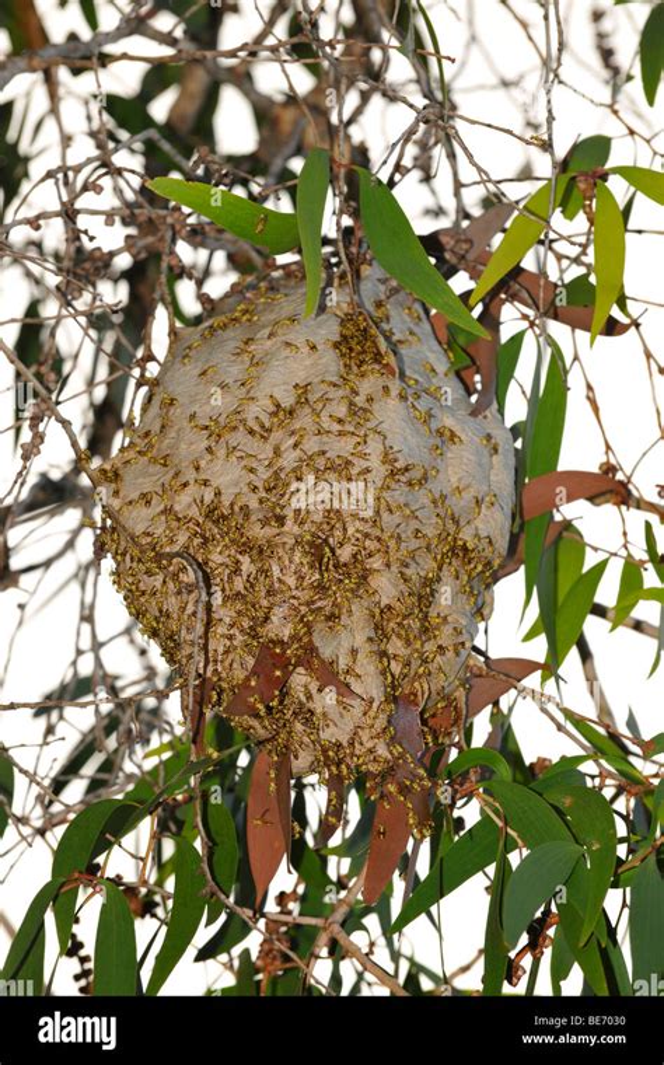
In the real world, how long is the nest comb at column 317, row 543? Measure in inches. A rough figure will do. Around 14 in long.
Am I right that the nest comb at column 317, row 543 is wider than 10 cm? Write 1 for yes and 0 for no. 1
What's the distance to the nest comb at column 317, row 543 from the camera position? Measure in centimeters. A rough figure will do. About 110 cm.
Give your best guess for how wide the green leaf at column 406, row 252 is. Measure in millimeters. About 24 mm.
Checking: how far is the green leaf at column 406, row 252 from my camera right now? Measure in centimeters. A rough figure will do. I'd say 108 cm.
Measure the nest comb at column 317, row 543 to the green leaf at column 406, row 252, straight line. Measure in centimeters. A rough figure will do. Close to 16 cm.
